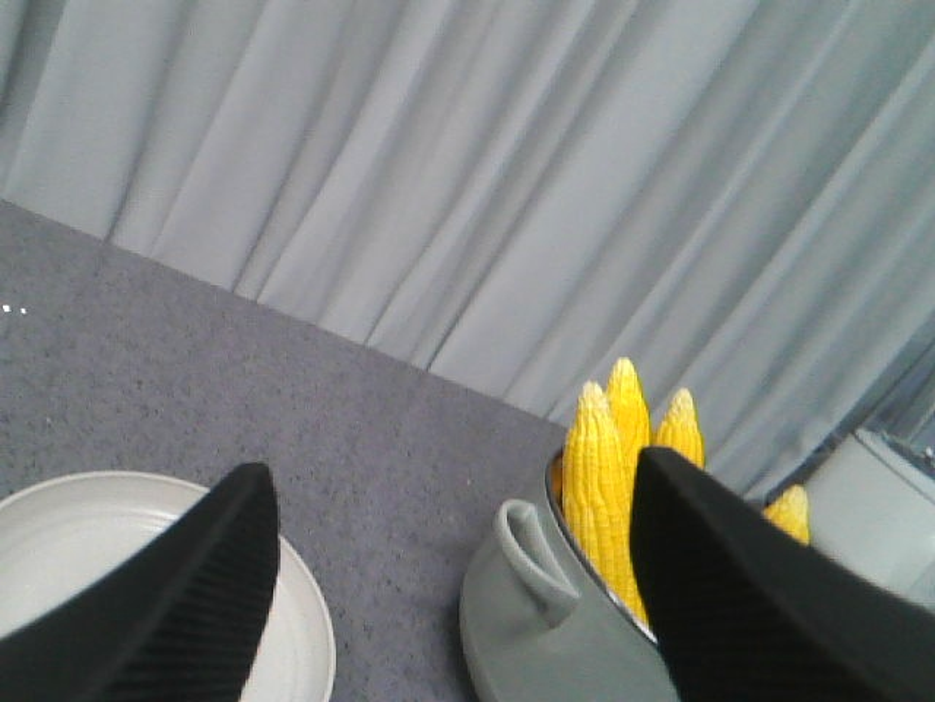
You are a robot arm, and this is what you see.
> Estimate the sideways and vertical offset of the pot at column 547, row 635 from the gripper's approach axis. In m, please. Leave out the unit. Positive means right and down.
(0.056, 0.246)
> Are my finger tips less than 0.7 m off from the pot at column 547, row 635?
Yes
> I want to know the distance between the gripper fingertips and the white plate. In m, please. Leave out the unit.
0.363
